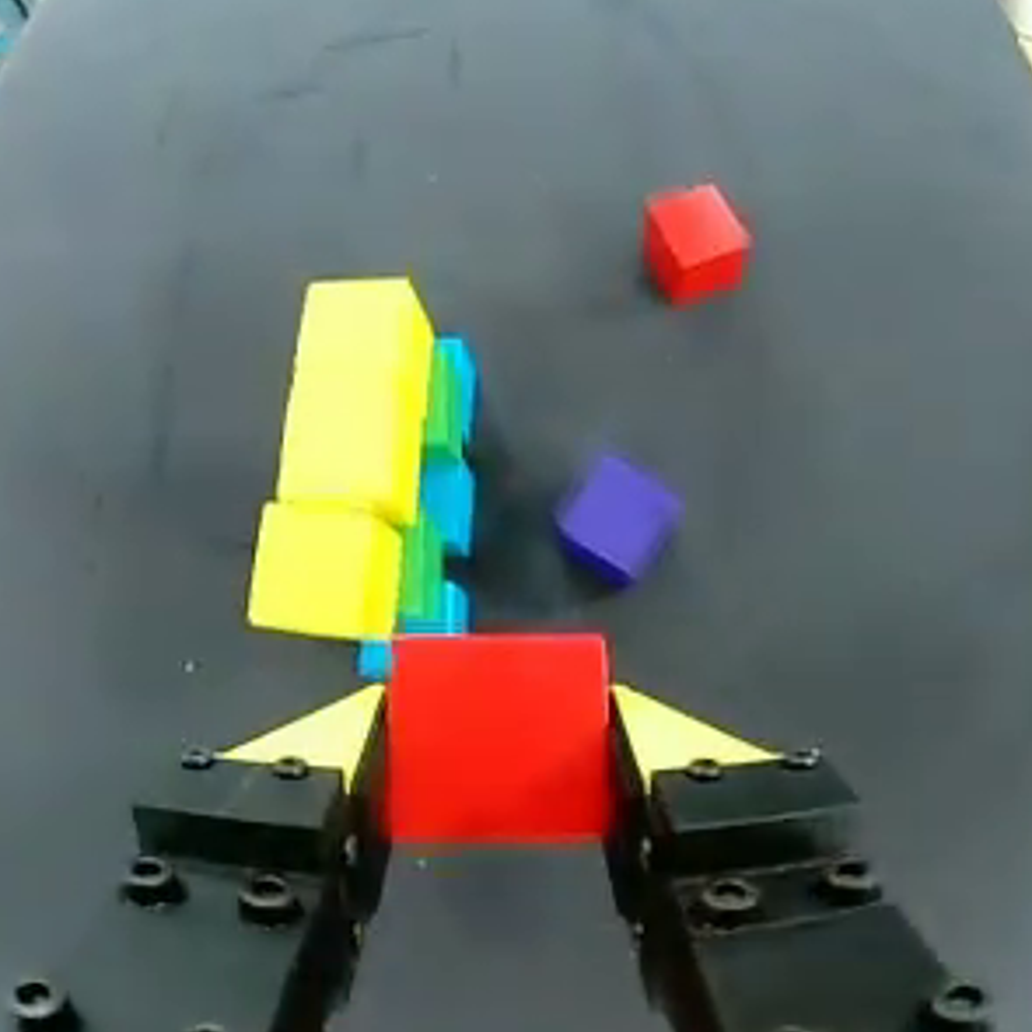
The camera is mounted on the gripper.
For a robot that picked up the yellow cube at column 327, row 568, which way would it carry it to reach the red cube at column 498, row 718, left or right in the frame?
right
Please say whether the purple cube at column 620, row 516 is too wide for gripper fingers that open to 7 cm.
No.
Which way, left or right, should the purple cube at column 620, row 516 be dragged across the image to reach the yellow cube at column 327, row 568?
left
Moving the purple cube at column 620, row 516 toward the red cube at column 498, row 718: up or down, as seen in the picture?
down
Looking at the purple cube at column 620, row 516, would the red cube at column 498, row 718 have to come closer to the camera or go farther from it to end up there?
farther
Which is true of the yellow cube at column 327, row 568 compared with the red cube at column 498, row 718: it is farther from the camera, or it is closer to the camera?
farther
